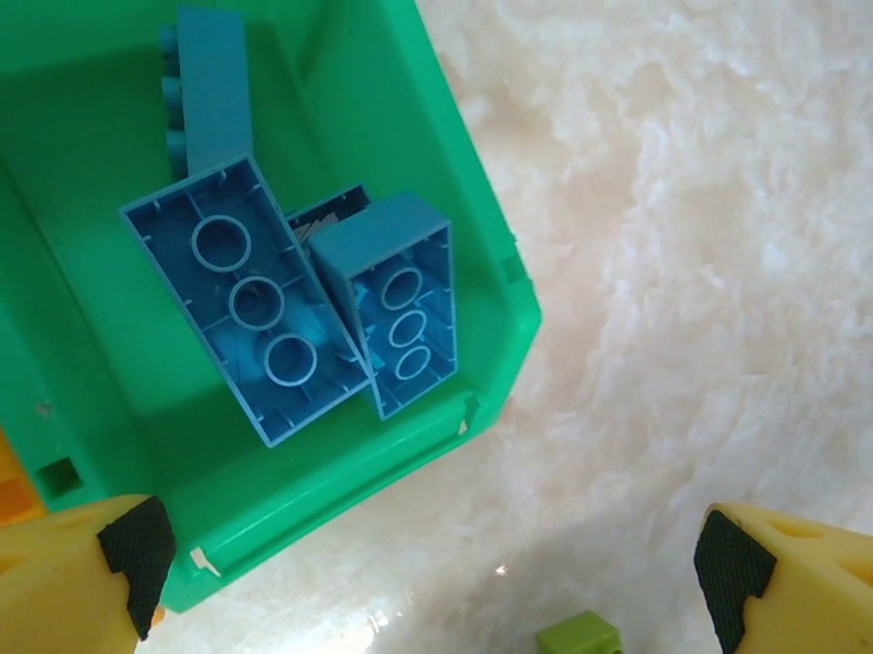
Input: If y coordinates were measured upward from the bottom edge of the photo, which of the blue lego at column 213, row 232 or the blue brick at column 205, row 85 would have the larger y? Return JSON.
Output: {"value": "the blue brick"}
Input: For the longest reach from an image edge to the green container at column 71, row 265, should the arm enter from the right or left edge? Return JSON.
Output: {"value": "right"}
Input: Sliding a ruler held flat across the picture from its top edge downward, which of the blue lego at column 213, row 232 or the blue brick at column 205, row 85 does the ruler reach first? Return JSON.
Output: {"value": "the blue brick"}
